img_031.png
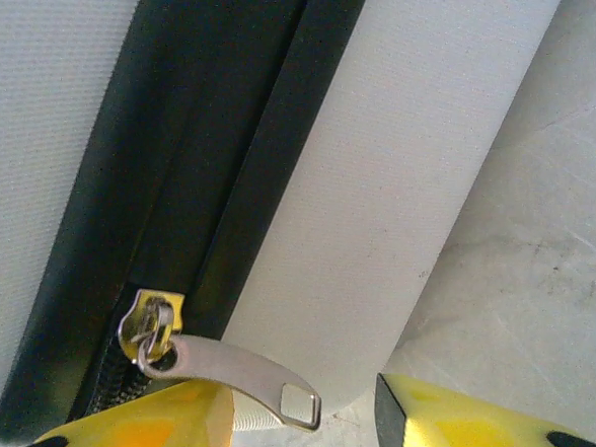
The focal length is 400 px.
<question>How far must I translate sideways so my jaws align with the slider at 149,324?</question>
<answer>left by 2.9 cm</answer>
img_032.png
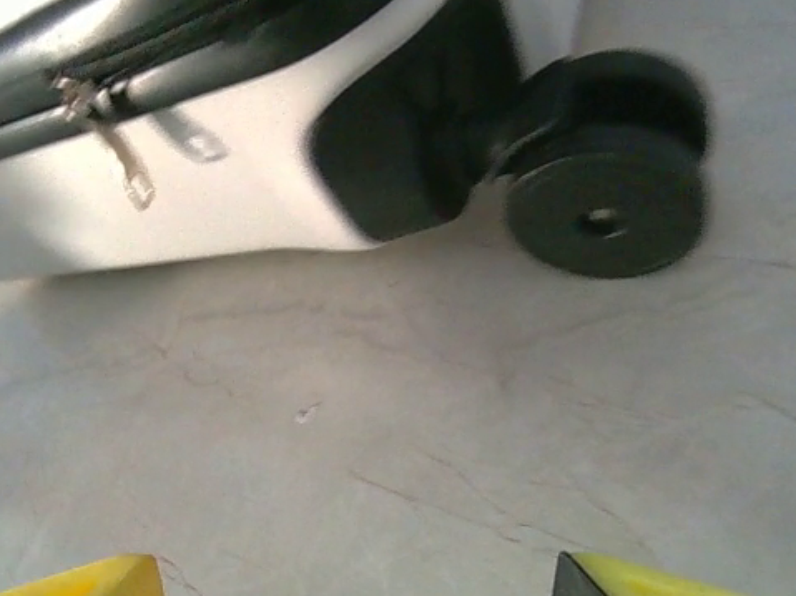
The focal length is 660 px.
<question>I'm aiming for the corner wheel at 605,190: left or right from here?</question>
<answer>right</answer>
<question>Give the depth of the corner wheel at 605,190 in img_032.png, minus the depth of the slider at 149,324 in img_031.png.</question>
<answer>10.8 cm</answer>
